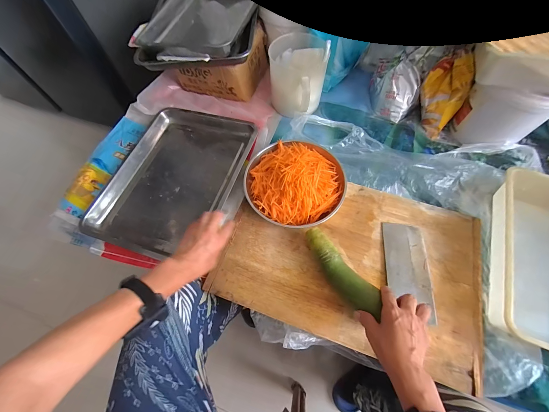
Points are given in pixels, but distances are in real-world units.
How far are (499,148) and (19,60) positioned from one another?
6.343ft

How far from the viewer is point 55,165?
1465mm

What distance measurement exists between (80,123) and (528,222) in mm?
2023

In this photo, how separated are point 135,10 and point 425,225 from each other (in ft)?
5.931

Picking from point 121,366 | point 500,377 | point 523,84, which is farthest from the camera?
point 523,84

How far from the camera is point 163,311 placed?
0.396 m

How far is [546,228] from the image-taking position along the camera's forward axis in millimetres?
557

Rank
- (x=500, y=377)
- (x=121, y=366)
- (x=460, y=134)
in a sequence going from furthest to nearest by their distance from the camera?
1. (x=460, y=134)
2. (x=500, y=377)
3. (x=121, y=366)

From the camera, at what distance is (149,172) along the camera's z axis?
70.9 centimetres

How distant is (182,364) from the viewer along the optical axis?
406 millimetres

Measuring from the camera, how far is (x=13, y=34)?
1054 millimetres

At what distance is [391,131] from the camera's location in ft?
2.406

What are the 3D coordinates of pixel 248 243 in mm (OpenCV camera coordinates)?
(-61, 89, 579)

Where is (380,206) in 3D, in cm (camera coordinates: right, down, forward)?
(26.6, 0.0, 61.1)

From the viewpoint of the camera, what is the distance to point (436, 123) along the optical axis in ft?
2.274

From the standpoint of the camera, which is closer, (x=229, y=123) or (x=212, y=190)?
(x=212, y=190)

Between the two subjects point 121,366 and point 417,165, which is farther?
point 417,165

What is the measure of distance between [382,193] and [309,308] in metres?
0.338

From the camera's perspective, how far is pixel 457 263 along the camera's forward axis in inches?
21.29

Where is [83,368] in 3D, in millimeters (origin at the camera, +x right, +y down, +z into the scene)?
(-209, 177, 267)

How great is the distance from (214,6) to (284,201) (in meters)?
0.722

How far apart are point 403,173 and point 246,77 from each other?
535 millimetres

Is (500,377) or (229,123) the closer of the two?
(500,377)
